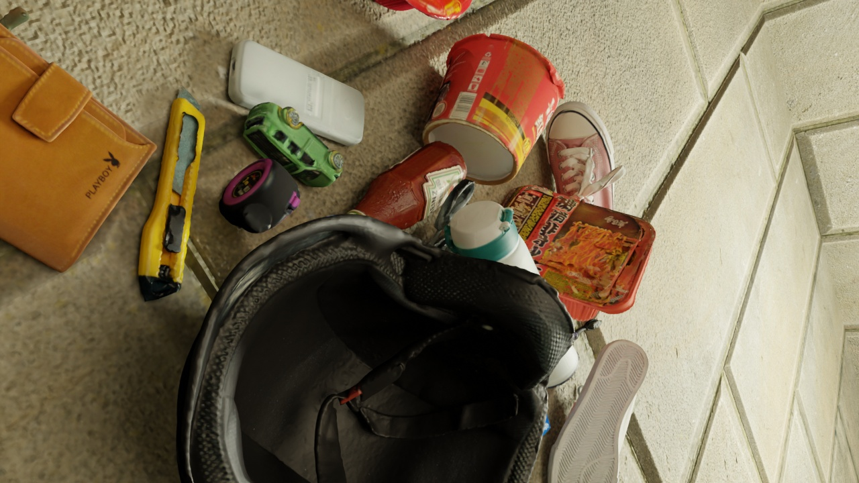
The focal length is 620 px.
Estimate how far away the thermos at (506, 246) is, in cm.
64.0
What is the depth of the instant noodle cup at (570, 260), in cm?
73.3
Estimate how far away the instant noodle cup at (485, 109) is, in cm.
66.4
